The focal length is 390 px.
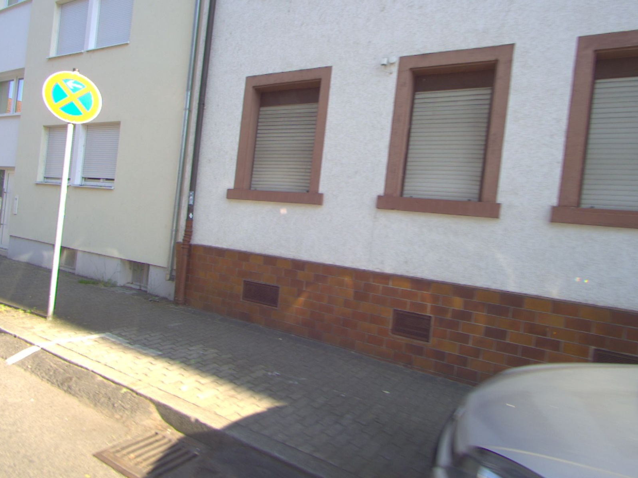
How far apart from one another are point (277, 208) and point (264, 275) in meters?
0.96

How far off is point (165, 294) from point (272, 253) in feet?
8.23

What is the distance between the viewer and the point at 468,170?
455 cm

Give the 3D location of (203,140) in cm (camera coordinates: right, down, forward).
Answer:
(-188, -155, 657)

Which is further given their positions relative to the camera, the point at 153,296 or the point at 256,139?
the point at 153,296

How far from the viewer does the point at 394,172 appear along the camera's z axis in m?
4.84

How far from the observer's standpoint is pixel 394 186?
4.83m

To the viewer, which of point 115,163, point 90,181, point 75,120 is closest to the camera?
point 75,120

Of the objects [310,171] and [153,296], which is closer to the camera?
[310,171]

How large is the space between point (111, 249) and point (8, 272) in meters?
2.24

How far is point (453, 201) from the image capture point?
442 cm

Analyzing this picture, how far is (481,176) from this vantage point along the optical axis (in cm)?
448

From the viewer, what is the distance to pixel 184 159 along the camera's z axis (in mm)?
6911

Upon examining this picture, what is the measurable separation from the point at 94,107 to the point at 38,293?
3.23 metres

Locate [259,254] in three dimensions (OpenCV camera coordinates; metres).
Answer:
(-0.86, 0.22, 5.81)

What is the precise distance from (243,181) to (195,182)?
0.92 metres

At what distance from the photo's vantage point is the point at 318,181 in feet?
17.7

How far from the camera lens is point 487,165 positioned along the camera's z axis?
432 centimetres

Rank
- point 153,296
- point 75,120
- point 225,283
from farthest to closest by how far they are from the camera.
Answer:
point 153,296 > point 225,283 > point 75,120

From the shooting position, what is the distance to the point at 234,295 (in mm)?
5999

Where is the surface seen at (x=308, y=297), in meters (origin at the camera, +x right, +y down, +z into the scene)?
(-0.14, 0.77, 5.32)

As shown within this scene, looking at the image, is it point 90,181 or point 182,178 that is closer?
point 182,178

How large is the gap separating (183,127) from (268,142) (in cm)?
169
